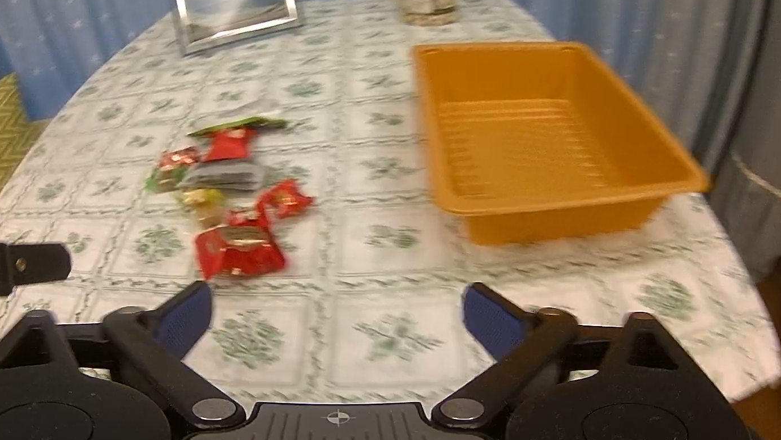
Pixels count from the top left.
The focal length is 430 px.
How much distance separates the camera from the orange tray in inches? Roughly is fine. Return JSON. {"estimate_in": 16}
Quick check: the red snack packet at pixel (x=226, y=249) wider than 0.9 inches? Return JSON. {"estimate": true}
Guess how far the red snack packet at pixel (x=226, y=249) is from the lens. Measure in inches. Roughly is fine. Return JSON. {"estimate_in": 12}
